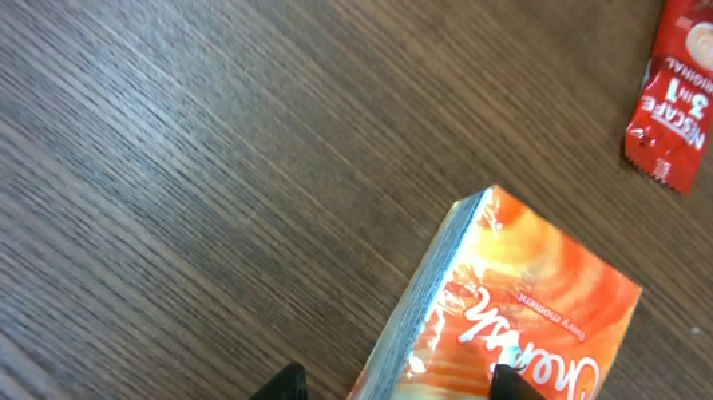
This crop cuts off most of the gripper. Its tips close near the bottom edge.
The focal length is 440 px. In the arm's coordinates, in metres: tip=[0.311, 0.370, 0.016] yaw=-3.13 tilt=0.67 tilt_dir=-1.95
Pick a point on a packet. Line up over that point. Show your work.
Packet: pixel (668, 130)
Going straight down, the gripper lands at: (397, 384)
Error right in the picture: about 0.102 m
Error up in the picture: about 0.078 m
Picture right, in the arm's axes = (cos(yaw), sin(yaw)) = (cos(-3.13), sin(-3.13)) = (-1.000, -0.012)
Picture up, in the arm's axes = (-sin(yaw), cos(yaw)) = (0.012, -1.000)
Move = error right * picture right + error up * picture up = 0.102 * (-1.000, -0.012) + 0.078 * (0.012, -1.000) = (-0.101, -0.079) m
Target = tip + move = (0.311, 0.370) + (-0.101, -0.079) = (0.210, 0.291) m
Length of the move = sqrt((-0.101)^2 + (-0.079)^2) = 0.128 m
Lined up before the move (within 0.02 m)? 0.128 >= 0.02, so no
